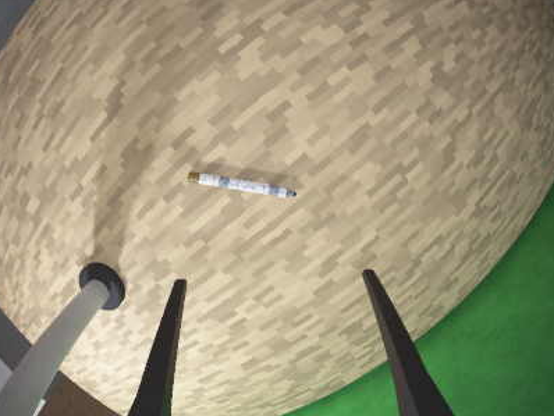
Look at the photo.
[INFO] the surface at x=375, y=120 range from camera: 32.8 cm
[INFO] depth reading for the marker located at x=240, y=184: 32.2 cm
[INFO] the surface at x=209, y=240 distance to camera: 35.3 cm
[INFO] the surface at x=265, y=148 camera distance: 32.6 cm
